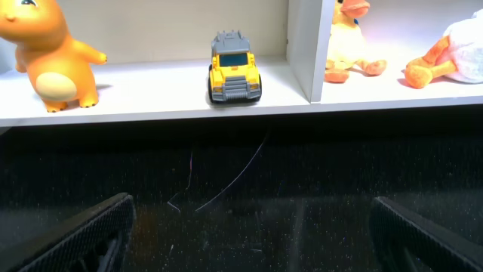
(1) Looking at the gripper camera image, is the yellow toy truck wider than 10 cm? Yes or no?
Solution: no
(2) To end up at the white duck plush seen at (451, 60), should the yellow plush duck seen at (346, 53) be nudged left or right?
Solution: right
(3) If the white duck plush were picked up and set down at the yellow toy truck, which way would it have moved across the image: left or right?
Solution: left
